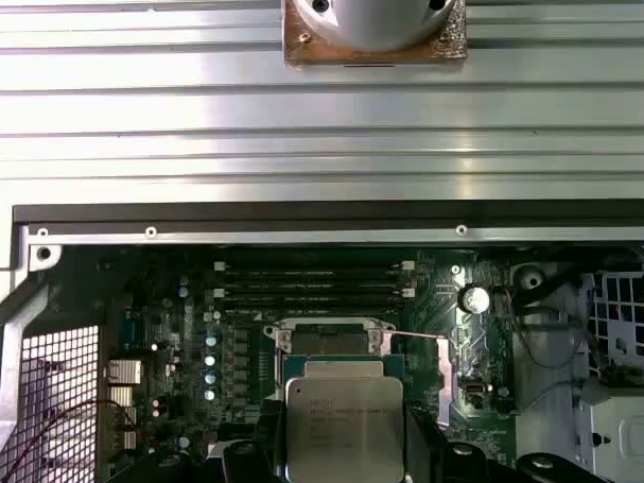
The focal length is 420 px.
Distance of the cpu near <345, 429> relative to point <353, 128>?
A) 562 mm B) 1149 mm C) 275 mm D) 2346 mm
C)
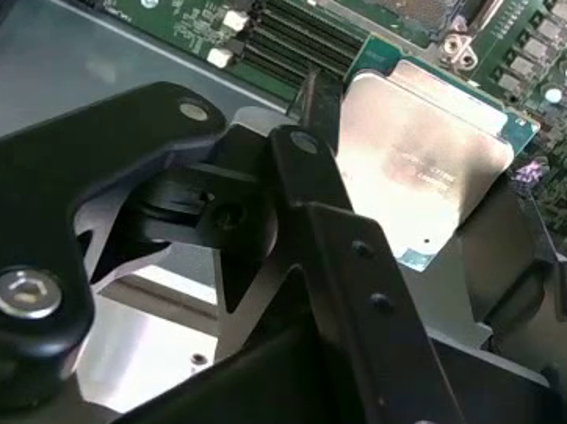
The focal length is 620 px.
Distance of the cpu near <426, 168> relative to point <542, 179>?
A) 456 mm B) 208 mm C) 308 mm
B)
